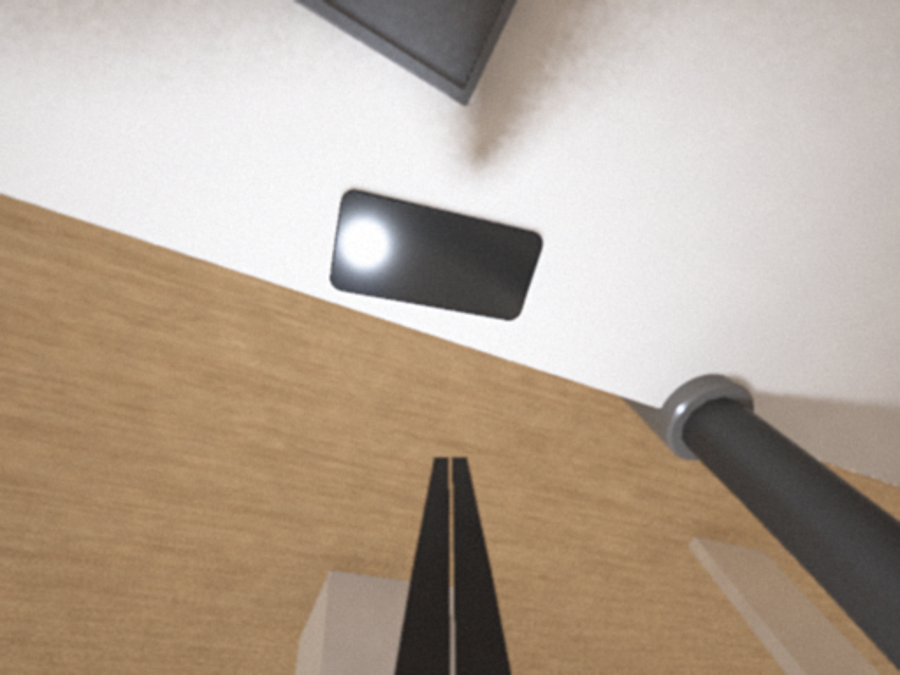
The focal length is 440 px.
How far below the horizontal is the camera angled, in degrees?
64
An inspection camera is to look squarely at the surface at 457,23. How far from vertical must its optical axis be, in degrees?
0
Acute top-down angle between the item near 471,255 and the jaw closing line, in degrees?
15
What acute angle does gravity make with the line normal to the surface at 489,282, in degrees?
0
